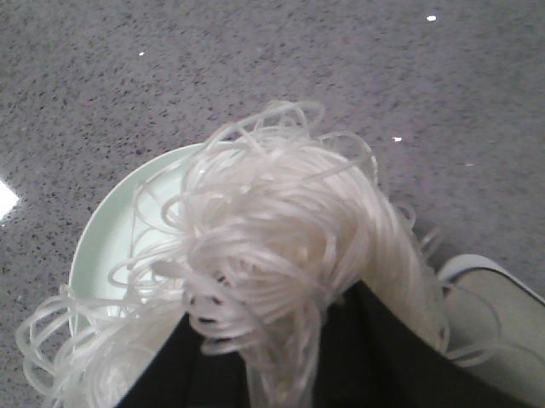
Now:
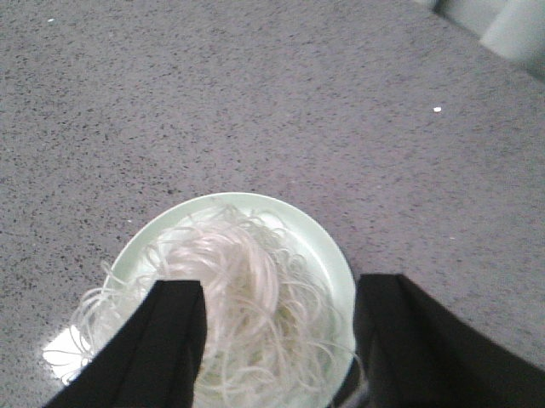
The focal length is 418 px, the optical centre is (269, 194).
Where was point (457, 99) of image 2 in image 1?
[456, 2]
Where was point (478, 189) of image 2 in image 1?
[487, 103]
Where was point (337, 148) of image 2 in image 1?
[320, 79]
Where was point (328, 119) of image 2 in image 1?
[307, 48]
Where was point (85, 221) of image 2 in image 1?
[53, 195]
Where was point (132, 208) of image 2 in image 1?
[100, 175]
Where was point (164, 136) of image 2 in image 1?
[127, 93]
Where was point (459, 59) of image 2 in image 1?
out of view
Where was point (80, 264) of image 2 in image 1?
[52, 242]
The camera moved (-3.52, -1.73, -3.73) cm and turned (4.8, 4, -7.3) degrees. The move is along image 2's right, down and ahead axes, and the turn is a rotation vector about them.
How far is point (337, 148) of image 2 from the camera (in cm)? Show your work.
In image 1: (320, 79)
Lens distortion: small
With the camera's turn undone = (320, 79) rotated by (-4.8, -4, 7.3) degrees = (302, 122)
Shift in x = 302 - 337 = -35 px
Pixels from centre = 302 - 269 = 33 px
Depth = (focal length × move right - pixels from centre × move ahead) / shift = (418 × (-3.52) - 33 × (-3.73)) / (-35) = (-1471.36 - (-123.09)) / (-35) = -1348.27 / (-35) = 38.5 cm
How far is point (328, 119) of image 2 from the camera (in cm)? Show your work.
In image 1: (307, 48)
Lens distortion: small
With the camera's turn undone = (307, 48) rotated by (-4.8, -4, 7.3) degrees = (293, 91)
Shift in x = 293 - 328 = -35 px
Pixels from centre = 293 - 269 = 24 px
Depth = (focal length × move right - pixels from centre × move ahead) / shift = (418 × (-3.52) - 24 × (-3.73)) / (-35) = (-1471.36 - (-89.52)) / (-35) = -1381.84 / (-35) = 39.5 cm
